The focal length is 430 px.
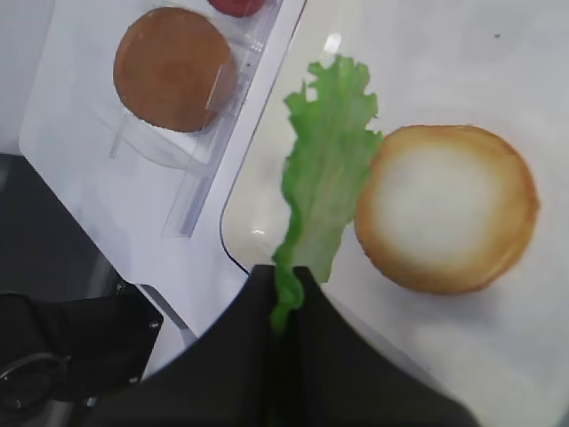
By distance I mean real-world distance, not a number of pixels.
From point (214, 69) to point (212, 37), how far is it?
0.02 metres

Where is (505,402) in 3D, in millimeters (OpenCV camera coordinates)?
(110, 102, 220)

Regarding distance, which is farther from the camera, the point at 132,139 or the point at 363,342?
the point at 132,139

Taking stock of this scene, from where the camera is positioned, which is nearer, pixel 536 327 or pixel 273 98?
pixel 536 327

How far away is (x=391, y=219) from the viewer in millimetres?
248

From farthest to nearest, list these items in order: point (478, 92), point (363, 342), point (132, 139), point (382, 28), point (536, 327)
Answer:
point (132, 139), point (382, 28), point (478, 92), point (536, 327), point (363, 342)

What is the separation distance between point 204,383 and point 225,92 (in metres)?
0.32

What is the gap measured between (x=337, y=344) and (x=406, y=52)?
0.23 m

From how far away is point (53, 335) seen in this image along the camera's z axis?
0.38m

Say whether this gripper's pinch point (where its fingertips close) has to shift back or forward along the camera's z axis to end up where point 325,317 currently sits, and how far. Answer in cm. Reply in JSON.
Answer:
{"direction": "back", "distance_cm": 3.4}

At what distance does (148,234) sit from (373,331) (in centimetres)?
25.9

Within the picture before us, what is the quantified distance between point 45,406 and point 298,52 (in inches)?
14.47

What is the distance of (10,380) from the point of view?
34.7cm

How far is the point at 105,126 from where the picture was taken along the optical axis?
0.52 metres

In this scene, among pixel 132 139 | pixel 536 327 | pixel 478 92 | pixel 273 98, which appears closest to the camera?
pixel 536 327

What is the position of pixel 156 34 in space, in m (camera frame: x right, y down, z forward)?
(-0.100, -0.127, 0.336)

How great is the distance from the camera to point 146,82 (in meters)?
0.35

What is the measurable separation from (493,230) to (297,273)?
14.3cm

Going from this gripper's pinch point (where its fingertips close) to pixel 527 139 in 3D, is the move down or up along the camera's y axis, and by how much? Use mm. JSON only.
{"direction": "up", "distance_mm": 56}

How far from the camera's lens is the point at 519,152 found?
0.735 feet

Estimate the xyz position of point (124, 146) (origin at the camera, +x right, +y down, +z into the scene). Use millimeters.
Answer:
(-180, -59, 482)

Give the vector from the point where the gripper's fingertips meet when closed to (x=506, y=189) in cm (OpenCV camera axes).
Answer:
(10.7, -3.1, 9.1)

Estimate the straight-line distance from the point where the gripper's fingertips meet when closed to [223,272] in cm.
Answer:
24.7

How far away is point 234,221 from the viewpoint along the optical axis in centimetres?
34.7

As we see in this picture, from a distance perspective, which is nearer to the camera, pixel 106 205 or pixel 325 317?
pixel 325 317

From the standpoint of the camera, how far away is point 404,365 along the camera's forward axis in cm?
25.5

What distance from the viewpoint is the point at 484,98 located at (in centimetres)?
23.8
